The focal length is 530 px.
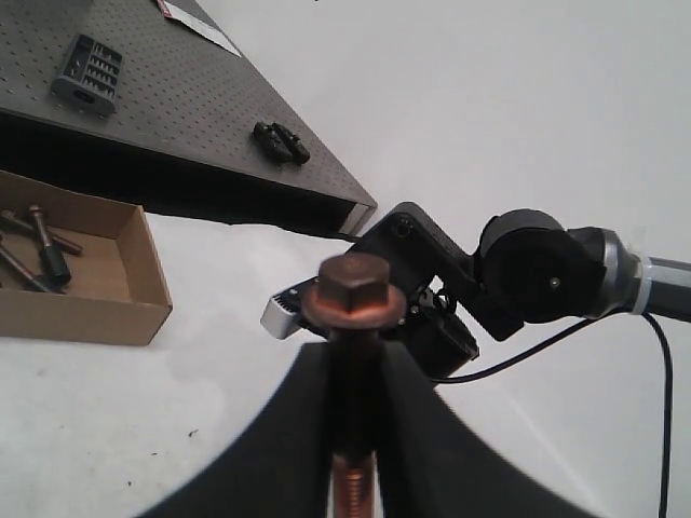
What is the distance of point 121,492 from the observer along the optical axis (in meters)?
0.364

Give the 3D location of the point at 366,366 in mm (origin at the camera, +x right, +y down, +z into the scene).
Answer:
(4, 25, 103)

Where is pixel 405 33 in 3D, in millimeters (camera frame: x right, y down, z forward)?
(113, -386, 1022)

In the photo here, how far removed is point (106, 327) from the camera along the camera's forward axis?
1.444ft

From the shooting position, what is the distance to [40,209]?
1.679ft

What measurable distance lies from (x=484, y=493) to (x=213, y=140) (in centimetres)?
77.4

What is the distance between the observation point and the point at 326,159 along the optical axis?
3.518ft

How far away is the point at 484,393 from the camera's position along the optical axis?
0.803 m

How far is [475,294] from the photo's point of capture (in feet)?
1.038

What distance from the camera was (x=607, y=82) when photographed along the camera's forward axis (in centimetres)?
79.0

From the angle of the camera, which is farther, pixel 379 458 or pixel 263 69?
pixel 263 69

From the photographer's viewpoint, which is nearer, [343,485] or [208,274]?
[343,485]

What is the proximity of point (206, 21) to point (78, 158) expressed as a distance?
0.905m

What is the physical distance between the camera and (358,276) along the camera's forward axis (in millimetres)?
98

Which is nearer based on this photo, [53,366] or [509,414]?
[53,366]

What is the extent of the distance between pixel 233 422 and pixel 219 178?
0.379m

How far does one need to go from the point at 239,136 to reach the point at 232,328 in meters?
0.400
